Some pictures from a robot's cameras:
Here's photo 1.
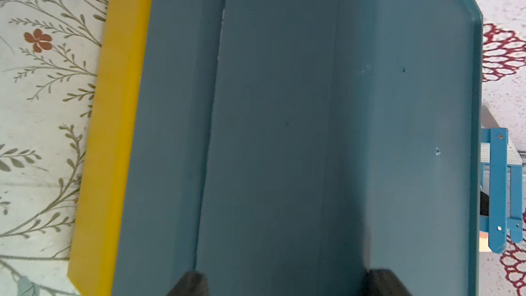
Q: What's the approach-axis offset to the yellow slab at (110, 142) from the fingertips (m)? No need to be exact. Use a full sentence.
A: The approach-axis offset between the TCP and the yellow slab at (110, 142) is 0.10 meters.
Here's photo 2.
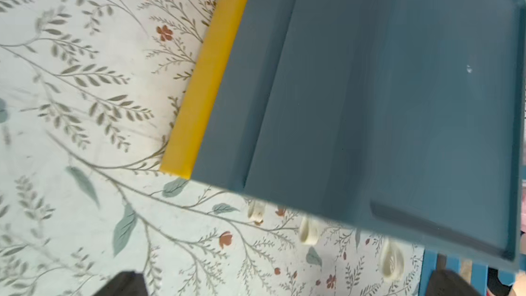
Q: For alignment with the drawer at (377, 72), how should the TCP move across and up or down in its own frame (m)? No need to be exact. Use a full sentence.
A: To center the drawer at (377, 72) on the tool axis, the gripper moves 0.04 meters to the right and 0.04 meters up.
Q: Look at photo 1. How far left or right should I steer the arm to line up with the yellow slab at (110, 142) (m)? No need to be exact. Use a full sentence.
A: Taken left-right from the claw, the yellow slab at (110, 142) is located 0.11 meters to the left.
